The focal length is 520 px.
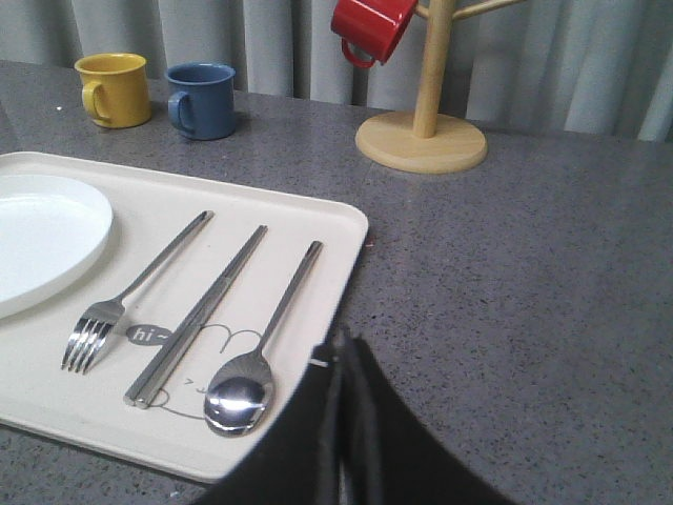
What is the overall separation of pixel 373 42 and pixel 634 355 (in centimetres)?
35.9

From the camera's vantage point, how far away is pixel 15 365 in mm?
315

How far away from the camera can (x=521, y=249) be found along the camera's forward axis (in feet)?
1.415

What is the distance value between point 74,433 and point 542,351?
281mm

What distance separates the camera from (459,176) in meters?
0.535

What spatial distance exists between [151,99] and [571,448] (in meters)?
0.616

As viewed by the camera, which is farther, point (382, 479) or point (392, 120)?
point (392, 120)

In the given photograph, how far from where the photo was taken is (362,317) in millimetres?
359

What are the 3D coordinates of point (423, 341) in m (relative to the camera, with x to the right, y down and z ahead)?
(0.060, 0.067, 0.343)

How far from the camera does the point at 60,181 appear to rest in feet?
1.491

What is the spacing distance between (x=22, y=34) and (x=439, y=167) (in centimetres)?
65.1

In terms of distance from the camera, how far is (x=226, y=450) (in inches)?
10.78

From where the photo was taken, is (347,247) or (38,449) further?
(347,247)

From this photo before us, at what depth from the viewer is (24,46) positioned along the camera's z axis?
0.777 metres

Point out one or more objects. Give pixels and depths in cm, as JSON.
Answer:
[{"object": "tray", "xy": [337, 225], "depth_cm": 44.7}]

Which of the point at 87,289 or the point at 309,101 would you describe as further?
the point at 309,101

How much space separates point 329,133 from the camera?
612 mm

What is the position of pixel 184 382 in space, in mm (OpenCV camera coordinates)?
(-88, 84, 309)
